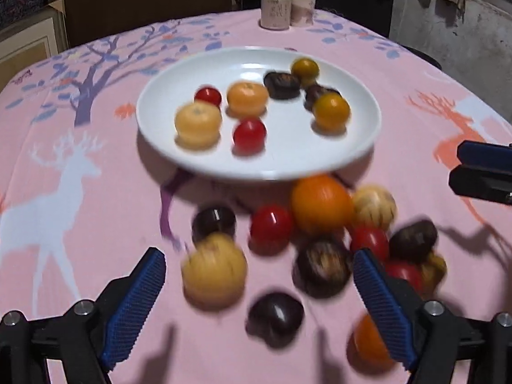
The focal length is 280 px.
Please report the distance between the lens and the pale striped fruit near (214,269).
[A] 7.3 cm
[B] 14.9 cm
B
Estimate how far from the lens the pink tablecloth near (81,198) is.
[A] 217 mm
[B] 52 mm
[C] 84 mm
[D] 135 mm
A
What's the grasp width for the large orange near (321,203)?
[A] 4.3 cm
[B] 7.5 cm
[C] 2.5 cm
A
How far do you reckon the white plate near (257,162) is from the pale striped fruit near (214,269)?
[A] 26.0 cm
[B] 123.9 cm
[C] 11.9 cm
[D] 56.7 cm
C
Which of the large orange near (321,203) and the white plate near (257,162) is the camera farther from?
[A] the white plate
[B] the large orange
A
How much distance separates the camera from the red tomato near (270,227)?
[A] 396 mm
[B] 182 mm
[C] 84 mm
B
